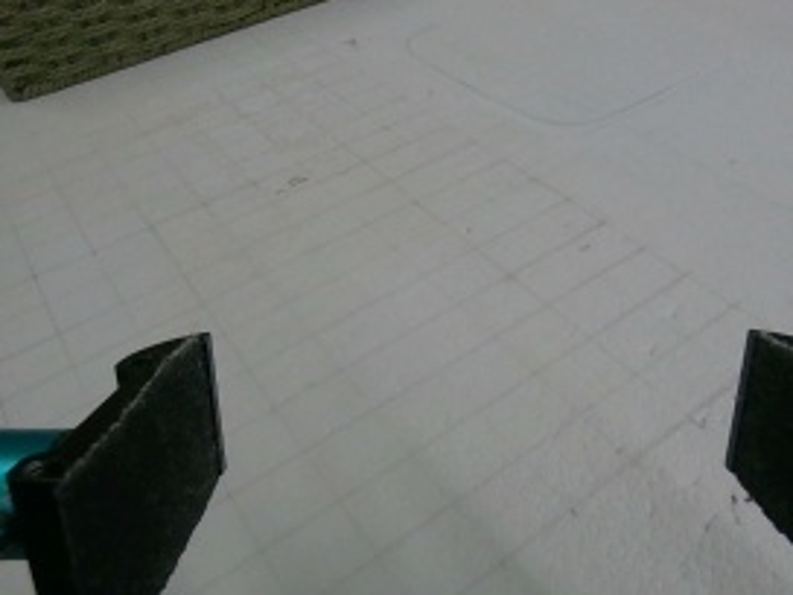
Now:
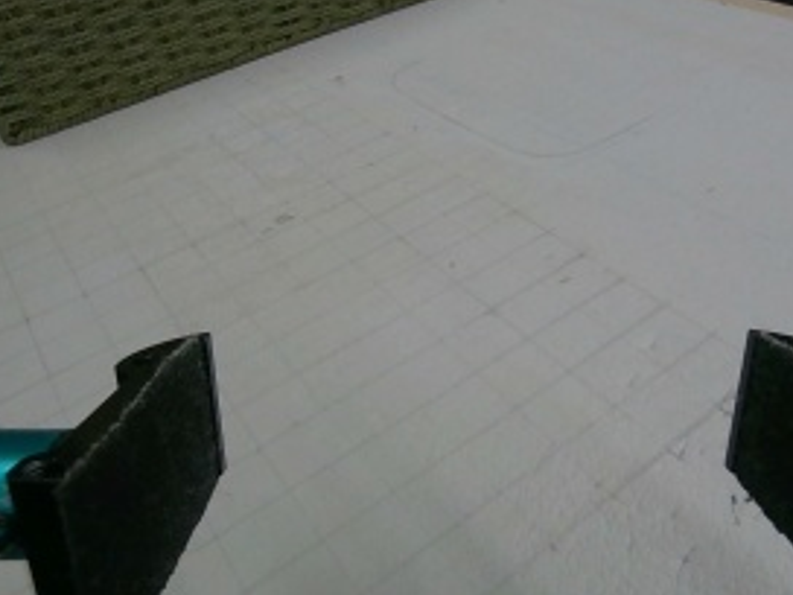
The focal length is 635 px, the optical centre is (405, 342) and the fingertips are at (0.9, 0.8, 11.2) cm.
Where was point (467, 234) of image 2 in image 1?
[485, 200]
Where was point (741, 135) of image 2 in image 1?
[764, 108]
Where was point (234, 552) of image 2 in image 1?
[250, 509]
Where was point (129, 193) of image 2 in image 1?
[138, 152]
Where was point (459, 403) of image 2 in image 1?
[477, 368]
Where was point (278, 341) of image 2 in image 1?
[292, 302]
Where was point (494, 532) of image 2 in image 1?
[513, 496]
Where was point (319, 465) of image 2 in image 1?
[335, 426]
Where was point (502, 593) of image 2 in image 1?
[519, 560]
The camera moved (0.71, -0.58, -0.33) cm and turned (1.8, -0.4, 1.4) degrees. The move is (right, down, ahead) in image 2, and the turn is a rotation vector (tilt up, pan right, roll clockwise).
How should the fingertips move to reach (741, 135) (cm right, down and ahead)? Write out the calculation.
Match in image 1: (764, 108)
Lens distortion: small
Without the rotation = (764, 108) rotated by (-1.8, 0.4, -1.4) degrees = (760, 121)
Shift in x = 760 − 741 = 19 px
Pixels from centre = 760 − 405 = 355 px
Depth = (focal length × move right − pixels from centre × move ahead) / shift = (635 × 0.71 − 355 × (-0.33)) / 19 = (450.85 − (-117.15)) / 19 = 568 / 19 = 29.9 cm
Right of the camera ≈ 16.0 cm
Down from the camera ≈ -9.8 cm
Offset = (right, down, depth) − fingertips = (16.0, -9.8, 29.9) − (0.9, 0.8, 11.2) = (15.1, -10.6, 18.7) cm
Is that point where the fingertips would close? no
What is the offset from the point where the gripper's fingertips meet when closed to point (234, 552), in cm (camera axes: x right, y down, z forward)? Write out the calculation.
Match in image 1: (250, 509)
Lens distortion: small
Without the rotation = (250, 509) rotated by (-1.8, 0.4, -1.4) degrees = (258, 534)
Shift in x = 258 − 234 = 24 px
Pixels from centre = 258 − 405 = -147 px
Depth = (focal length × move right − pixels from centre × move ahead) / shift = (635 × 0.71 − (-147) × (-0.33)) / 24 = (450.85 − 48.51) / 24 = 402.34 / 24 = 16.8 cm
Right of the camera = (x − centre x) × depth / focal length = (234 − 405) × 16.8 / 635 = -4.5 cm
Down from the camera = (y − centre y) × depth / focal length = (552 − 342) × 16.8 / 635 = 5.6 cm
Offset = (right, down, depth) − fingertips = (-4.5, 5.6, 16.8) − (0.9, 0.8, 11.2) = (-5.4, 4.8, 5.6) cm
Is that point where the fingertips would close? no
